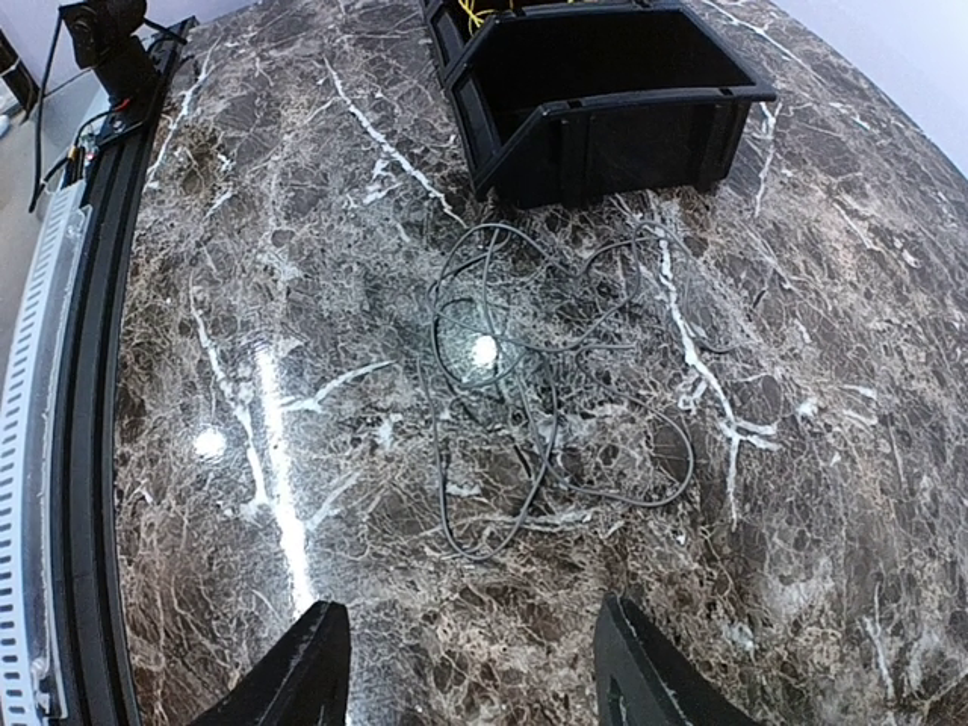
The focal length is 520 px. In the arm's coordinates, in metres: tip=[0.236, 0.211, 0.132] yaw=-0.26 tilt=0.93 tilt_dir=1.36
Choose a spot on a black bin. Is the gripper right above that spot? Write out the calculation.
Black bin: pixel (583, 102)
Where the gripper would land: (492, 621)
Gap right in the image ≈ 0.053 m
Gap up in the image ≈ 0.225 m
Image right, in the arm's axes = (cos(yaw), sin(yaw)) = (cos(-0.26), sin(-0.26)) = (0.966, -0.257)
Image up, in the arm's axes = (-sin(yaw), cos(yaw)) = (0.257, 0.966)
Move = gap right × image right + gap up × image up = 0.053 × (0.966, -0.257) + 0.225 × (0.257, 0.966) = (0.109, 0.204) m
New position = tip + move = (0.236, 0.211) + (0.109, 0.204) = (0.345, 0.415) m
Distance to move = √(0.109² + 0.204²) = 0.231 m
Lined up (within 0.02 m)? 0.231 ≥ 0.02, so no
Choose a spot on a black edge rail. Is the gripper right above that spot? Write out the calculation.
Black edge rail: pixel (99, 684)
Where the gripper would land: (492, 621)
Gap right in the image ≈ -0.212 m
Gap up in the image ≈ -0.060 m
Image right, in the arm's axes = (cos(yaw), sin(yaw)) = (cos(-0.26), sin(-0.26)) = (0.966, -0.257)
Image up, in the arm's axes = (-sin(yaw), cos(yaw)) = (0.257, 0.966)
Move = gap right × image right + gap up × image up = -0.212 × (0.966, -0.257) + (-0.060) × (0.257, 0.966) = (-0.220, -0.003) m
New position = tip + move = (0.236, 0.211) + (-0.220, -0.003) = (0.016, 0.208) m
Distance to move = √((-0.220)² + (-0.003)²) = 0.220 m
Lined up (within 0.02 m)? 0.220 ≥ 0.02, so no
